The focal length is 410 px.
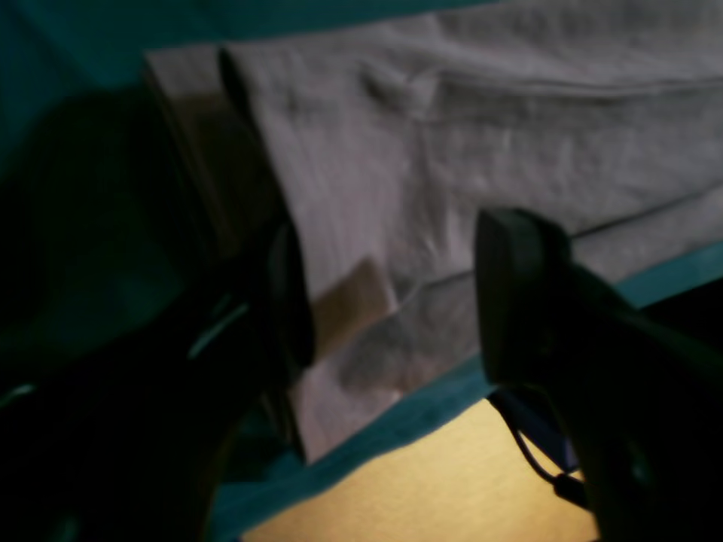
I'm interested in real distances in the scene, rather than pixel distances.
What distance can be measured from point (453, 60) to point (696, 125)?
0.445 feet

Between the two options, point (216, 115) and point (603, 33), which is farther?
point (603, 33)

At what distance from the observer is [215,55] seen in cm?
12.7

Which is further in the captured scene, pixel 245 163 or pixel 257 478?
pixel 257 478

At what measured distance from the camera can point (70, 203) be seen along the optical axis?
5.02 inches

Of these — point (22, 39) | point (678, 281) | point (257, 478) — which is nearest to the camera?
point (22, 39)

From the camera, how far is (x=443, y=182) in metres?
0.148

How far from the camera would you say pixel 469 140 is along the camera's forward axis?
14.8 cm

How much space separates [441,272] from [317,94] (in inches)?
2.89

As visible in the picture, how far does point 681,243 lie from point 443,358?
0.149 meters

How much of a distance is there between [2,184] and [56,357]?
5.1 cm

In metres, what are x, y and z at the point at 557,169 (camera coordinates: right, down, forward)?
(0.081, -0.042, 0.161)

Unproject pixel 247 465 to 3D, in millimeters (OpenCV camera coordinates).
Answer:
(-41, 71, 154)

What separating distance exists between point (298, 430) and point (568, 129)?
6.12 inches

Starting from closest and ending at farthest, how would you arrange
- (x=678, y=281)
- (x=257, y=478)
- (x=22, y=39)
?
(x=22, y=39) < (x=257, y=478) < (x=678, y=281)

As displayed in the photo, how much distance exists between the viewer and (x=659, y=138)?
0.568 feet

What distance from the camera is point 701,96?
6.92 inches

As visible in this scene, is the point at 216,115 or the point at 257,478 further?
the point at 257,478

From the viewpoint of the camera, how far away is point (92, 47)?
122 millimetres

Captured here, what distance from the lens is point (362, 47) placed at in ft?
0.440

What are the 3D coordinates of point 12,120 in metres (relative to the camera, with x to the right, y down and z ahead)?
(-0.092, -0.040, 0.120)

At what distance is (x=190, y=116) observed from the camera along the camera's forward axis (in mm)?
128

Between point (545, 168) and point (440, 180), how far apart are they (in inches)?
1.90
